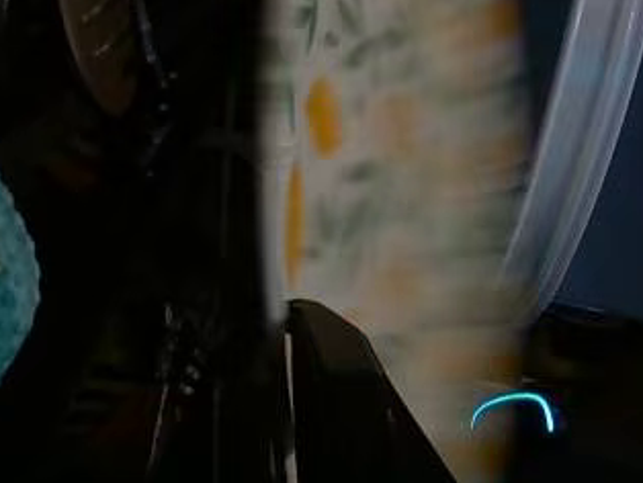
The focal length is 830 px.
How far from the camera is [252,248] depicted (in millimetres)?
101

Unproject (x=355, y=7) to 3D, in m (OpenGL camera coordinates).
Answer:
(0.006, 0.045, -0.159)

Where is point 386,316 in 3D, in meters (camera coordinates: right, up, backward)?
(0.014, -0.016, -0.189)

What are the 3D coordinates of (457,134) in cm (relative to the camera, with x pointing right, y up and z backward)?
(3.6, 2.9, -22.7)

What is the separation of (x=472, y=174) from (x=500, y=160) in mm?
44

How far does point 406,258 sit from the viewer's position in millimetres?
198

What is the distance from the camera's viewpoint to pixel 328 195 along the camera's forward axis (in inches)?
5.89

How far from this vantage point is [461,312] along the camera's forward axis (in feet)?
0.764

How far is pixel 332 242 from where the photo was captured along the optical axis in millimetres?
155

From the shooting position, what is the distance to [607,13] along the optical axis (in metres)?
0.319

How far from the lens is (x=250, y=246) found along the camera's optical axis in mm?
101

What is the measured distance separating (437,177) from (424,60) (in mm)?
30

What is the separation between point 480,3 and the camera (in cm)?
24.2

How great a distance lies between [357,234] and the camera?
0.553ft

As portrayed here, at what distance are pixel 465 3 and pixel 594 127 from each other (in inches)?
4.36

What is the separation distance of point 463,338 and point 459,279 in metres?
0.017

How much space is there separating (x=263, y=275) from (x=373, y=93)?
8.1cm
